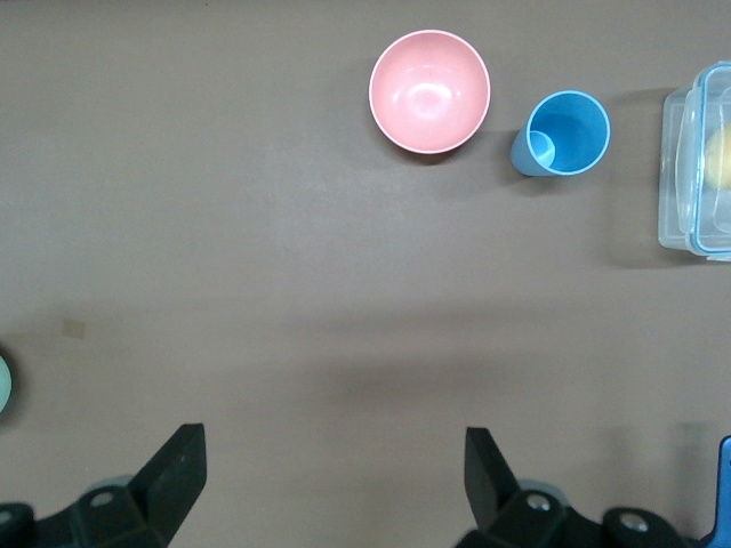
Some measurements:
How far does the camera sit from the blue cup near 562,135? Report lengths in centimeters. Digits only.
51.6

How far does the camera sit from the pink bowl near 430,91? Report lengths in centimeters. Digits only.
53.4

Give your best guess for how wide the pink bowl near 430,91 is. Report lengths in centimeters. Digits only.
13.7

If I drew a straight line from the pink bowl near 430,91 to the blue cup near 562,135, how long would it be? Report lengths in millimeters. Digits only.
165

